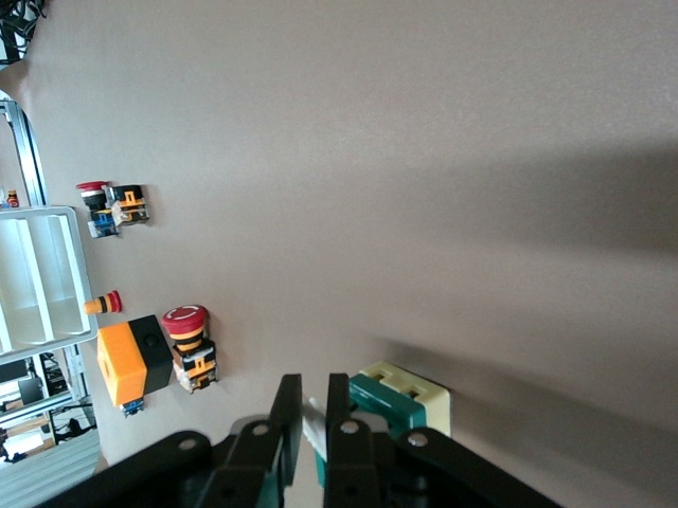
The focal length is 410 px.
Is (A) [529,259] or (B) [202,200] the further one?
(B) [202,200]

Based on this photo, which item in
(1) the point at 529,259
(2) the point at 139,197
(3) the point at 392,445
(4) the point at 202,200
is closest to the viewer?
(3) the point at 392,445

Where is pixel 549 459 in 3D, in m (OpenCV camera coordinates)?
(0.078, 0.077, 0.152)

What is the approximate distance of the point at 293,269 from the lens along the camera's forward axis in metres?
0.257

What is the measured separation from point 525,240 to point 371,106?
90 mm

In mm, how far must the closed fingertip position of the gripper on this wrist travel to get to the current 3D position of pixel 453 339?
64

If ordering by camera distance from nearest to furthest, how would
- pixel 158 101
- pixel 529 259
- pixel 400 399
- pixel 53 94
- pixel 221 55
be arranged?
pixel 529 259
pixel 400 399
pixel 221 55
pixel 158 101
pixel 53 94

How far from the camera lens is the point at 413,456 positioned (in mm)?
103

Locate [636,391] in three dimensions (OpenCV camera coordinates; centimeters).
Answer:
(9.1, 4.2, 12.6)

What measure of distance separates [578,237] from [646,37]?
5.7 centimetres

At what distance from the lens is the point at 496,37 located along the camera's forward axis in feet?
0.449

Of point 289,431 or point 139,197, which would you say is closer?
point 289,431

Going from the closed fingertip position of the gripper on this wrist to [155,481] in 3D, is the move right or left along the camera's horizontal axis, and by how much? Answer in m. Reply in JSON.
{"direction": "left", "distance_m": 0.033}

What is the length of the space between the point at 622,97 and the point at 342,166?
120mm

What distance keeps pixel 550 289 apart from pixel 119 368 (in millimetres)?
471

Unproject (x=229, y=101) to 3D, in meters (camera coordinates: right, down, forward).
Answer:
(-0.077, -0.105, 0.278)

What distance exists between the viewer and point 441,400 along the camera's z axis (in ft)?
0.574

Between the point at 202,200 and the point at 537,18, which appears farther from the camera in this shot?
the point at 202,200

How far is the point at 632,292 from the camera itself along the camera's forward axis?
0.399 feet

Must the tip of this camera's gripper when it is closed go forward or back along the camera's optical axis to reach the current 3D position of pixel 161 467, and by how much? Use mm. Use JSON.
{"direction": "back", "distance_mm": 64}

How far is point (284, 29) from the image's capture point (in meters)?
0.220

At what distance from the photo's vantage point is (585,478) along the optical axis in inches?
5.64

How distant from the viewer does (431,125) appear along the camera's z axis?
0.163 m

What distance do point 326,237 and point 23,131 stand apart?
5.739 feet

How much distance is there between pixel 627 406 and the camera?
0.129m

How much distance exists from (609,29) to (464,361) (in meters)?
0.125

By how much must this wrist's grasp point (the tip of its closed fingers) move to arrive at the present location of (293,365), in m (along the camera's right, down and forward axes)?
(-0.022, 0.016, 0.116)
